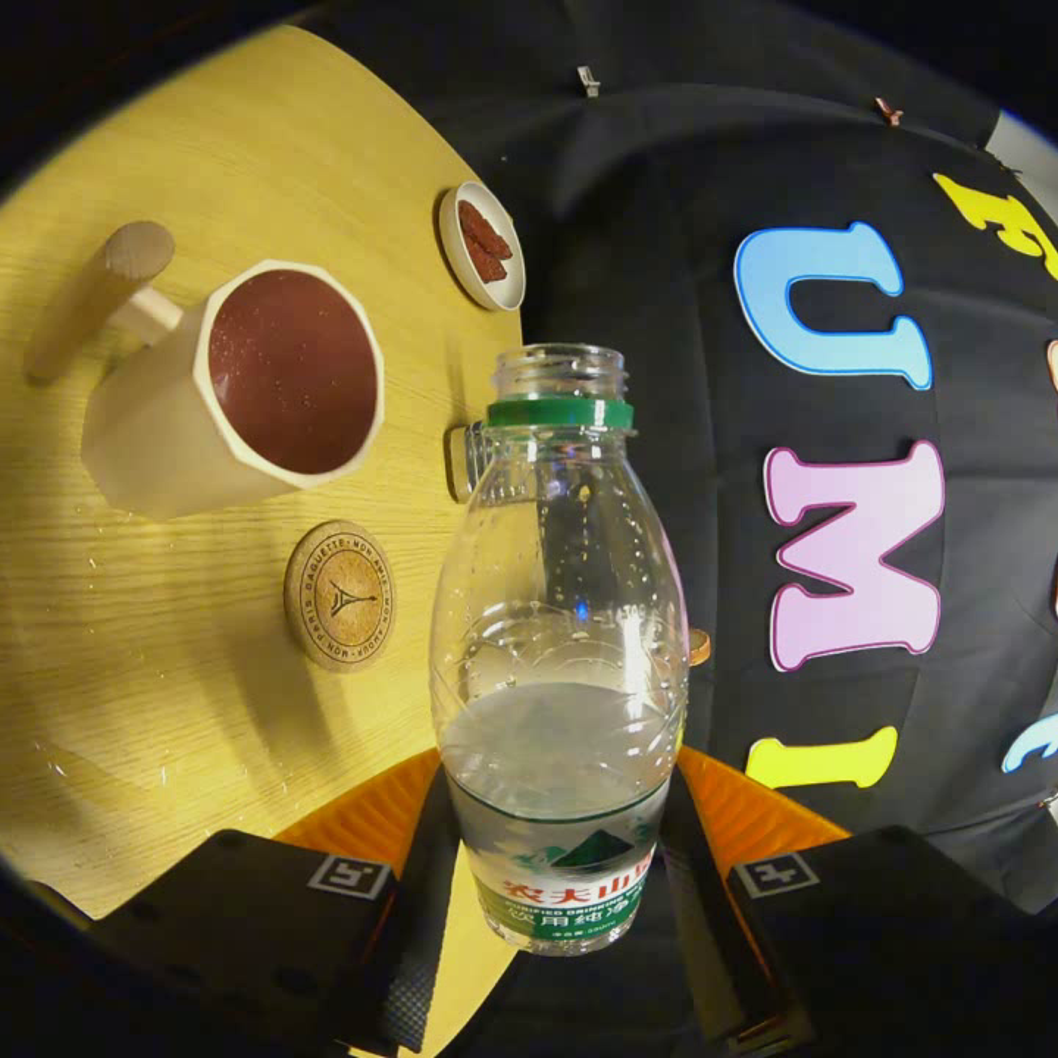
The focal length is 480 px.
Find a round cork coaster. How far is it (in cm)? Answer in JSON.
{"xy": [340, 589], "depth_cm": 24.8}
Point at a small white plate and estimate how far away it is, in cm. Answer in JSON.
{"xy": [503, 303], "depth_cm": 54.4}
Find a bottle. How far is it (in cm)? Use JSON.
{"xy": [562, 626], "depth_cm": 9.3}
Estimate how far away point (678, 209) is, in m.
0.57
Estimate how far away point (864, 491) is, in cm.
57.4
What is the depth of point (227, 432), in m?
0.08
